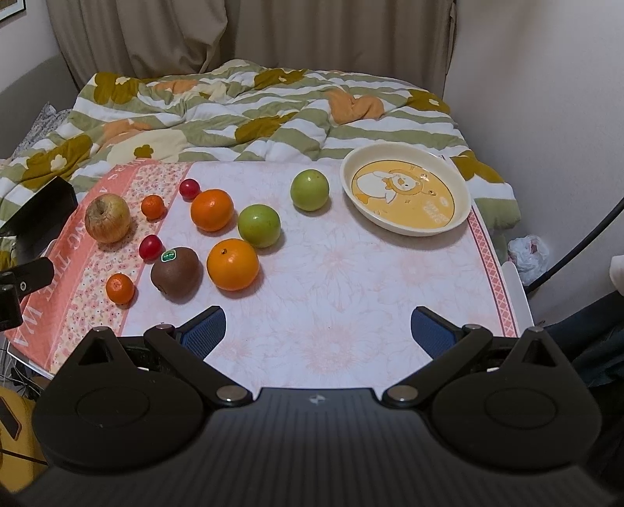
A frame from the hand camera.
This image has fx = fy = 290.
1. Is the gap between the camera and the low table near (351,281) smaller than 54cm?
Yes
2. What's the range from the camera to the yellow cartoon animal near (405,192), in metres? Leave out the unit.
0.425
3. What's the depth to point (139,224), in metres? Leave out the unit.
0.378
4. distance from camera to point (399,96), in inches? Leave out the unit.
40.3
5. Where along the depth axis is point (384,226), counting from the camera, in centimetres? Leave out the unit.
35.7
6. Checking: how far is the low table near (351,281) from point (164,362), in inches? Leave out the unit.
10.9
